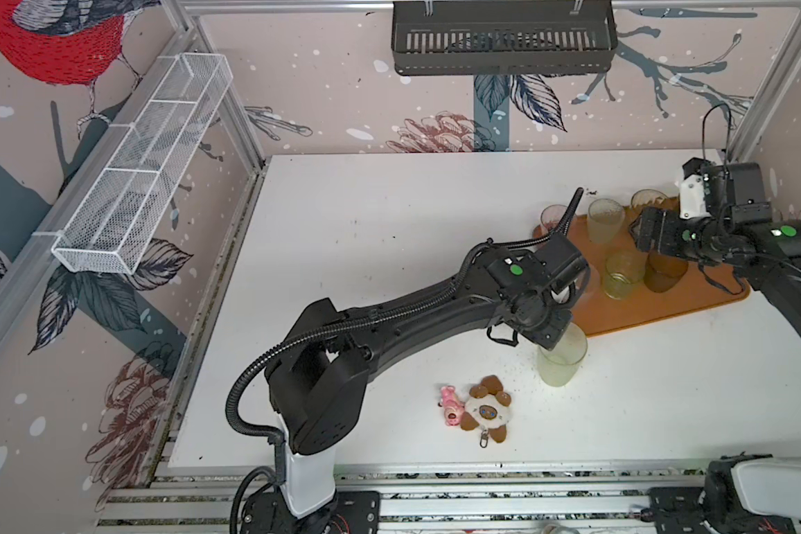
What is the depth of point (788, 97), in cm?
109.1
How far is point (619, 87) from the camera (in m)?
1.136
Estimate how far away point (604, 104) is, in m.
1.170
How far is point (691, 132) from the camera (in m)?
1.219
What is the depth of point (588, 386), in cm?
88.1
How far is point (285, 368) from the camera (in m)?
0.489
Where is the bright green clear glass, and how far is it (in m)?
(623, 272), 0.993 m
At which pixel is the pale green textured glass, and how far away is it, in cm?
(605, 216), 105.8 cm
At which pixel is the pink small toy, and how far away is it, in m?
(453, 407), 0.814 m
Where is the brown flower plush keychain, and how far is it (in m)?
(487, 404), 0.826 m
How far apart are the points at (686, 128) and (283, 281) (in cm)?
98.2
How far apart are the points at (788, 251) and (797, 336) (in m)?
0.088
